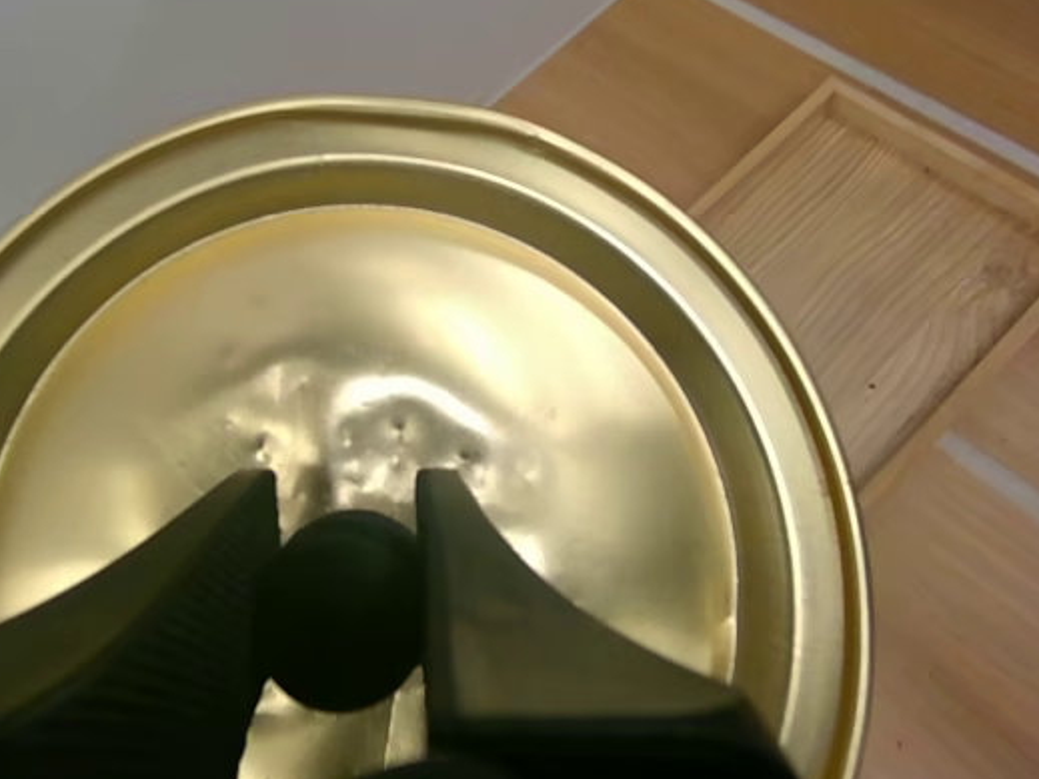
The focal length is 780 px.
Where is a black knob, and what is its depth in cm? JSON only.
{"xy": [341, 599], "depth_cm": 11.3}
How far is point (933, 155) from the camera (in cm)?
41.1
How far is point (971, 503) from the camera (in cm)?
35.2
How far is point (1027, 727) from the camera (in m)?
0.313
